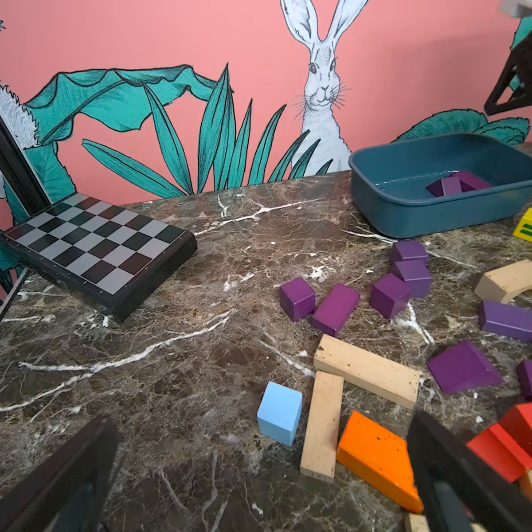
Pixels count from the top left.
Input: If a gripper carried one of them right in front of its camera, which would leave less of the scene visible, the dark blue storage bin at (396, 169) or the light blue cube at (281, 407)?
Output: the dark blue storage bin
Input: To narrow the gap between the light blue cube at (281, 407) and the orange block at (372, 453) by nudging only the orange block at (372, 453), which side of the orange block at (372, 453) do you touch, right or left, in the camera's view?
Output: right
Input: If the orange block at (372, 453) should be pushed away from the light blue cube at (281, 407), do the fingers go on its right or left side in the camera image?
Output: left
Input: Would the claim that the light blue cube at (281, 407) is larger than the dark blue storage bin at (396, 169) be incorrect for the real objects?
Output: yes
